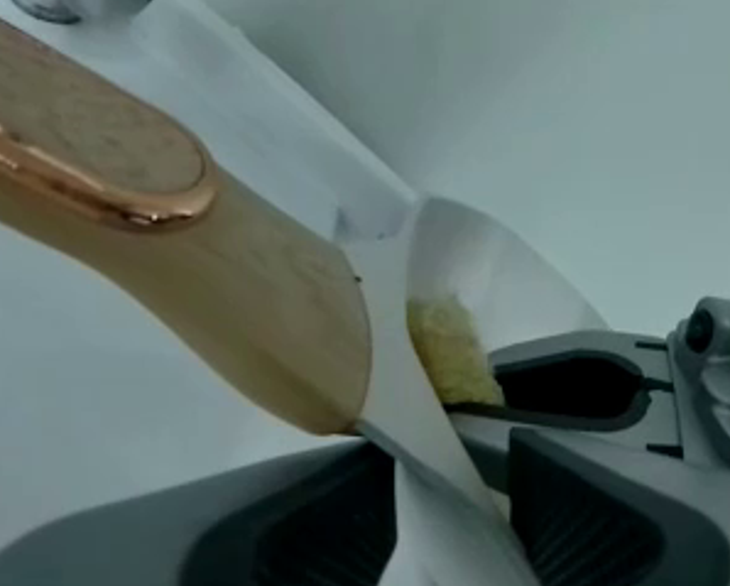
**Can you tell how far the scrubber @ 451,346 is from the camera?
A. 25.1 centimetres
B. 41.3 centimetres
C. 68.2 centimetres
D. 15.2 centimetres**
D.

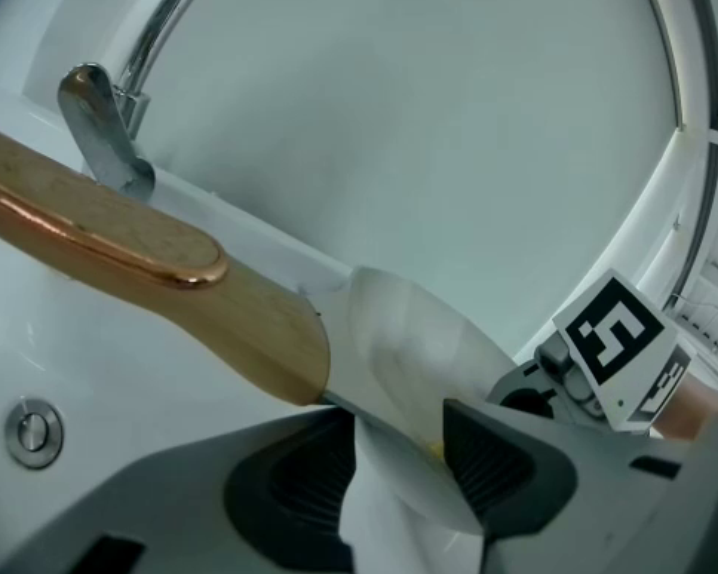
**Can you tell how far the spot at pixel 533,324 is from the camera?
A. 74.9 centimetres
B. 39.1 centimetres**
A.

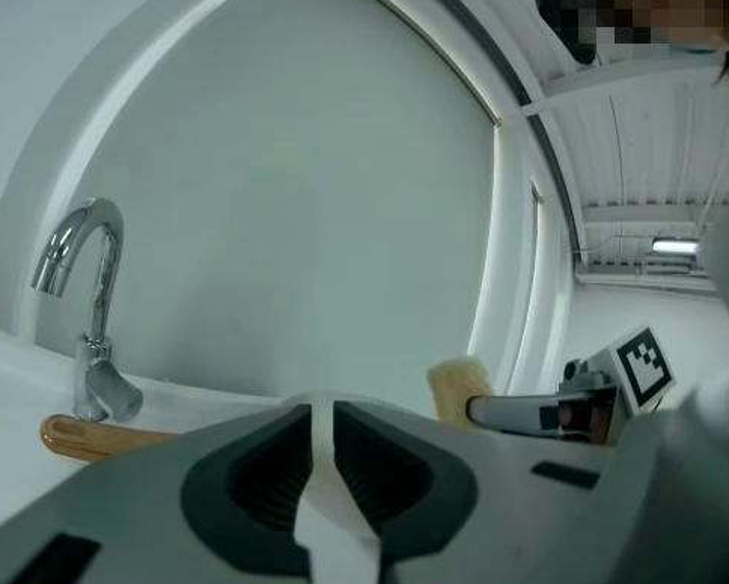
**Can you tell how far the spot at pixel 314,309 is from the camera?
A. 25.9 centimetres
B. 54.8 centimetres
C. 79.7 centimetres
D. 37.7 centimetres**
B.

